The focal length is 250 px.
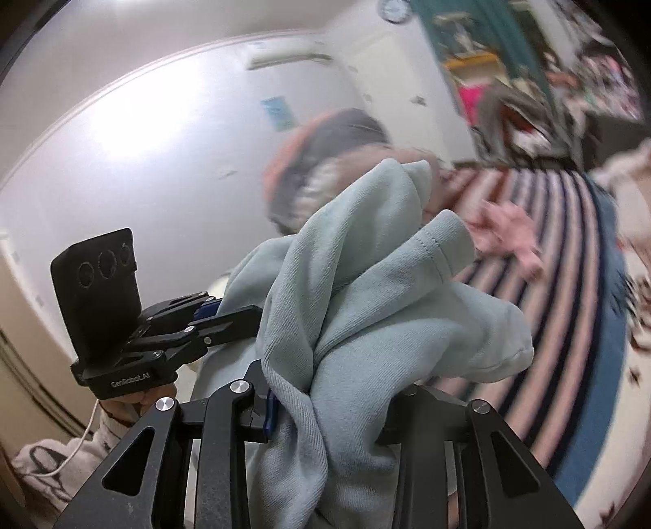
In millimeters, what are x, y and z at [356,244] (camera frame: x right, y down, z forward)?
(13, -12, 90)

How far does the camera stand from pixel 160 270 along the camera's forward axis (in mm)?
1871

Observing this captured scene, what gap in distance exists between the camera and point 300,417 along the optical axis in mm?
65

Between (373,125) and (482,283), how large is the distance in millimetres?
631

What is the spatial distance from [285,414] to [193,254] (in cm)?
226.5

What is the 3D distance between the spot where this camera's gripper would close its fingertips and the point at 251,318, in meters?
0.041

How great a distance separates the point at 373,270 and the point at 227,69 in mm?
2952

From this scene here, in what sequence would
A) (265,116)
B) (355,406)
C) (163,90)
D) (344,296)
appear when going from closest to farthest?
(355,406) → (344,296) → (163,90) → (265,116)

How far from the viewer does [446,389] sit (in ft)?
1.119

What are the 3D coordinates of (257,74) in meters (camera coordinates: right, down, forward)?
(-0.679, -2.219, 2.025)

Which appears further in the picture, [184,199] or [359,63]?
[359,63]

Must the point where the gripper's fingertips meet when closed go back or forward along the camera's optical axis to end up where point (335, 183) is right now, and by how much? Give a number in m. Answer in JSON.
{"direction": "forward", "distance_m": 0.539}

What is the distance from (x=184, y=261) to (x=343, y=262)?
224.9cm

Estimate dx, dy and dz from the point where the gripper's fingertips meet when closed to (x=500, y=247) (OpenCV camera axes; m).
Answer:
(0.460, -0.111, 0.386)

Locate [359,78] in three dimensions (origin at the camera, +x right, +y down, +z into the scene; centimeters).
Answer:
(54.7, -274.4, 264.1)

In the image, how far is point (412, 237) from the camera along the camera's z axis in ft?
0.265

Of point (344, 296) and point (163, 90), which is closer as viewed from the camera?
point (344, 296)

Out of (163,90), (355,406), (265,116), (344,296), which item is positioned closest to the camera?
(355,406)

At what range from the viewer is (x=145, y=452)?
0.152ft

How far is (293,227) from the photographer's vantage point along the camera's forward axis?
0.813 meters

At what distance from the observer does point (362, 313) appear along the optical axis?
81 mm

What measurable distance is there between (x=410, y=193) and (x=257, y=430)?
0.321ft

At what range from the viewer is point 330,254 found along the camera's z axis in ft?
0.281

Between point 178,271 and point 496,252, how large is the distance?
2.240m

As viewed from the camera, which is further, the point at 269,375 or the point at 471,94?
the point at 471,94

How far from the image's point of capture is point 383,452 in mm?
62

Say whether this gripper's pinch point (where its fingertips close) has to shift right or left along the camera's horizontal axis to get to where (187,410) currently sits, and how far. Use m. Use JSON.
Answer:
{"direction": "left", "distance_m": 0.044}
